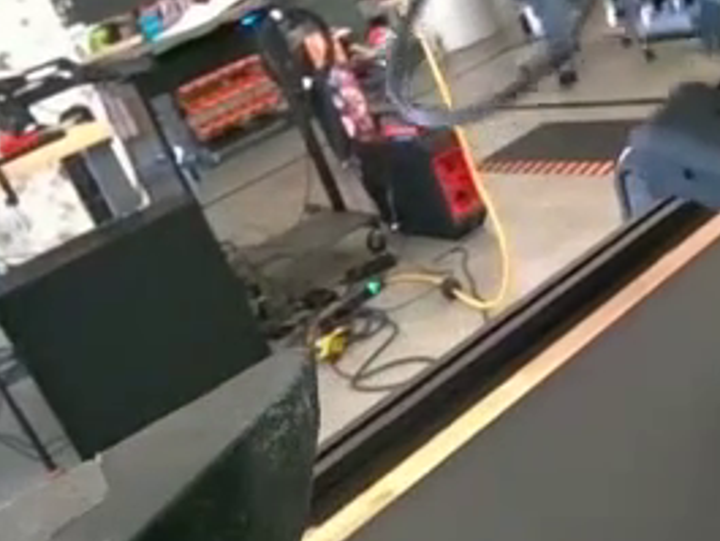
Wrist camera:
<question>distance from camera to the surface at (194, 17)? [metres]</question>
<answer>Depth: 2.826 metres.</answer>
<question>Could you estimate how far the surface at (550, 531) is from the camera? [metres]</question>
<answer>About 0.300 metres from the camera.</answer>
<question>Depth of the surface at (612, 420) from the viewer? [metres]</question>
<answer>Maybe 0.340 metres.</answer>
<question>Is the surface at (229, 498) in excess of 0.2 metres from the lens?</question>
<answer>no</answer>
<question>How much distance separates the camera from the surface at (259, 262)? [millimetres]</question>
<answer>Approximately 3078 millimetres.</answer>
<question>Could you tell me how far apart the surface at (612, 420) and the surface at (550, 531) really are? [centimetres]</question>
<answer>Close to 6.1 centimetres.</answer>
